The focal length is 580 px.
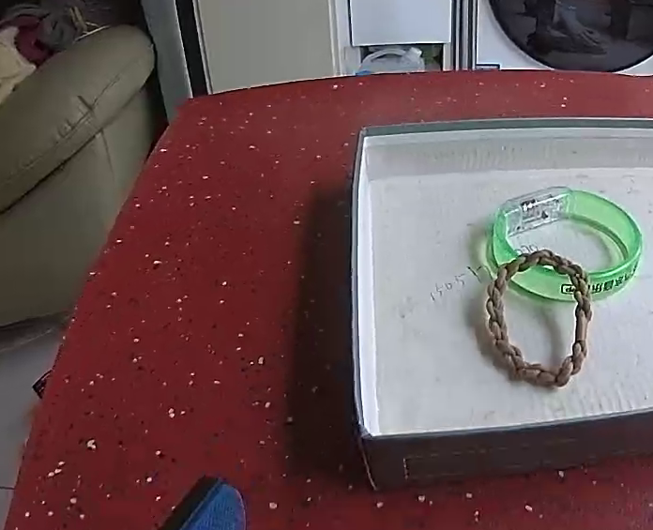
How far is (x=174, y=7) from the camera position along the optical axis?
1.00m

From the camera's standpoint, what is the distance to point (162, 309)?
0.964 ft

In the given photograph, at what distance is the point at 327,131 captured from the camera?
1.363 feet

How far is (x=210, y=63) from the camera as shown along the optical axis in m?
1.07

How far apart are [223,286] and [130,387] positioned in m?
0.07

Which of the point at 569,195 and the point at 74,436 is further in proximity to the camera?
the point at 569,195

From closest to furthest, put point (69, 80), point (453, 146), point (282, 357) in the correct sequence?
point (282, 357) → point (453, 146) → point (69, 80)

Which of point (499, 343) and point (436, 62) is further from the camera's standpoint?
point (436, 62)

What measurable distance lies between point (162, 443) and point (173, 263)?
12.0cm

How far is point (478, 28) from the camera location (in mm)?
1215

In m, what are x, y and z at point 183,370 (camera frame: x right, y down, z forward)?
(-0.067, 0.046, 0.259)

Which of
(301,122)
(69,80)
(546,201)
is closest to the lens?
(546,201)

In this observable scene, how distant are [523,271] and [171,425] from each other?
16.9 centimetres

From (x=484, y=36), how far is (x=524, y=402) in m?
1.20

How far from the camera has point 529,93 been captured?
0.43m

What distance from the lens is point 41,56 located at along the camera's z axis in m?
0.92

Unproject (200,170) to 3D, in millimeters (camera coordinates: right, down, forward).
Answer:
(-91, -66, 400)

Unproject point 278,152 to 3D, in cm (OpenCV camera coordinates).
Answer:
(-3.6, -7.8, 40.2)

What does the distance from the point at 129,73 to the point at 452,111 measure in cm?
71.1

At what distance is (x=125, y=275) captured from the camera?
12.61 inches

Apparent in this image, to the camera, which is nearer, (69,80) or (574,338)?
(574,338)

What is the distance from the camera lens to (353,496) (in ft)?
0.64

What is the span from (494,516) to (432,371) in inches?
2.65
